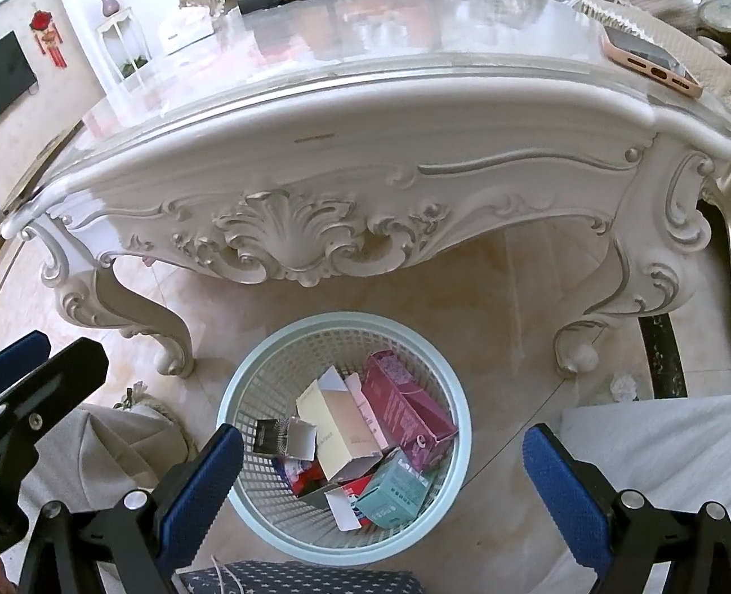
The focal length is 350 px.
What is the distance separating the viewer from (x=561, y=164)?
21.8cm

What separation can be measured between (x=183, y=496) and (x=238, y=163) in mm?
205

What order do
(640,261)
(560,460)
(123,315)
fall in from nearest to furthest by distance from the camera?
(560,460) < (640,261) < (123,315)

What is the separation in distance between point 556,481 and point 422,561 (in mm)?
454

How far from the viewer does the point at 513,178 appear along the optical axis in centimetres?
23.5

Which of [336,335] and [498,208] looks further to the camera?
[336,335]

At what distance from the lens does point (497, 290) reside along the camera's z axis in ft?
2.004

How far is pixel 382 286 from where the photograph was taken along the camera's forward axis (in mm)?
654

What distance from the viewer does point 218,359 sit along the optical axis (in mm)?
628

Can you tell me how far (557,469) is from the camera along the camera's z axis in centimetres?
7.6

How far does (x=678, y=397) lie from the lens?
0.427 metres

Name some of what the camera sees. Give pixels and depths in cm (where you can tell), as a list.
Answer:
- pale blue mesh waste basket (245,387)
- magenta box (408,404): 30.9 cm
- small black packet (273,436): 34.6 cm
- cream box (341,438): 33.5 cm
- teal box (397,491): 27.7 cm
- marble-topped table (380,38): 18.1 cm

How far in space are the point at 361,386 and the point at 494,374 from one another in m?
0.265

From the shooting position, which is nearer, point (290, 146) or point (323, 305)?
point (290, 146)

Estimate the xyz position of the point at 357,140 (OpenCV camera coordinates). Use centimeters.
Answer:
(-0.6, -9.8, 20.1)

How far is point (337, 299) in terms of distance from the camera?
2.144 feet

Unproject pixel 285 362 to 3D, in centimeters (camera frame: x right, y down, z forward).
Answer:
(-8.8, 7.1, 36.8)

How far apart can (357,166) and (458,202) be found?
0.088 m
